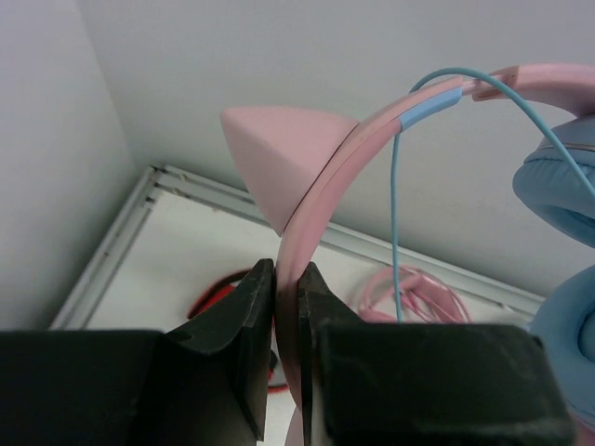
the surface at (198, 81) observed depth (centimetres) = 48.1
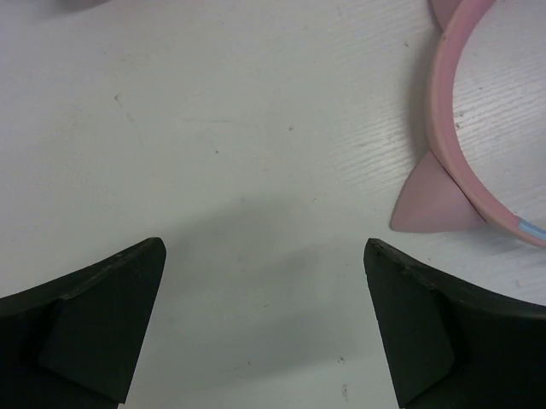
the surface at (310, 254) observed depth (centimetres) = 21.6
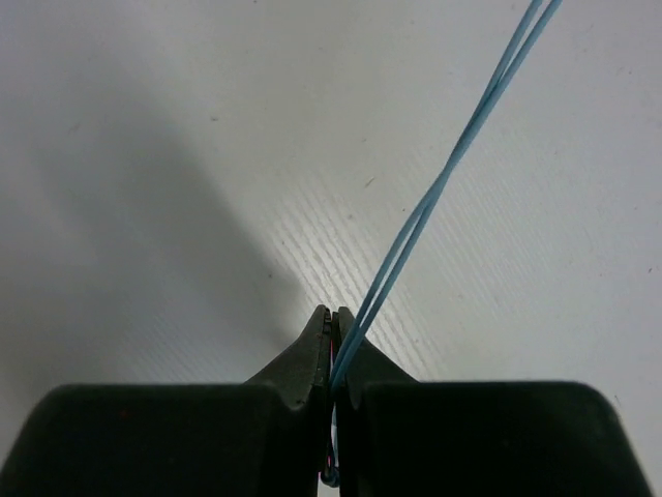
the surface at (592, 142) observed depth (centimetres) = 22.9
